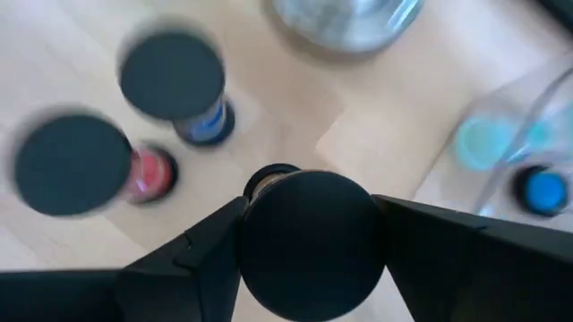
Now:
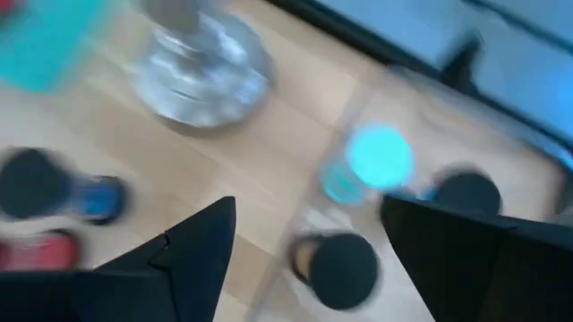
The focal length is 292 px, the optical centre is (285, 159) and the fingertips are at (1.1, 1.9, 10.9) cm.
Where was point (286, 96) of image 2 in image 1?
[425, 30]
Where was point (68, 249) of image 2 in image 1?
[166, 171]
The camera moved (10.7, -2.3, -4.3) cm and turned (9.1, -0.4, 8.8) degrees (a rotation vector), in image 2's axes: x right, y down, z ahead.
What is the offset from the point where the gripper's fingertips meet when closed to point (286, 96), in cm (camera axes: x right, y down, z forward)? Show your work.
Match in image 1: (425, 30)
Lens distortion: small
Corrected for the turn = (425, 30) rotated by (-9.1, 0.4, -8.8) degrees = (402, 63)
Parallax in x = 402 − 286 = 116 px
Pixels from centre = 402 − 285 = 117 px
Depth = (focal length × move right − pixels from centre × move ahead) ÷ parallax = (292 × 10.7 − 117 × (-4.3)) ÷ 116 = (3124.4 − (-503.1)) ÷ 116 = 3627.5 ÷ 116 = 31.3 cm
Right of the camera = (x − centre x) × depth ÷ focal length = (286 − 285) × 31.3 ÷ 292 = 0.1 cm
Down from the camera = (y − centre y) × depth ÷ focal length = (96 − 159) × 31.3 ÷ 292 = -6.8 cm
From the fingertips = (right, down, depth) − fingertips = (0.1, -6.8, 31.3) − (1.1, 1.9, 10.9) = (-1.0, -8.7, 20.4) cm
Between the fingers? no
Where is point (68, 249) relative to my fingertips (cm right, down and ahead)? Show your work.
Match in image 1: (166, 171)
Lens distortion: small
Corrected for the turn = (166, 171) rotated by (-9.1, 0.4, -8.8) degrees = (172, 236)
Parallax in x = 172 − 68 = 104 px
Pixels from centre = 172 − 285 = -113 px
Depth = (focal length × move right − pixels from centre × move ahead) ÷ parallax = (292 × 10.7 − (-113) × (-4.3)) ÷ 104 = (3124.4 − 485.9) ÷ 104 = 2638.5 ÷ 104 = 25.4 cm
Right of the camera ≈ -19.1 cm
Down from the camera ≈ 7.8 cm
From the fingertips = (right, down, depth) − fingertips = (-19.1, 7.8, 25.4) − (1.1, 1.9, 10.9) = (-20.2, 5.9, 14.5) cm
Between the fingers? no
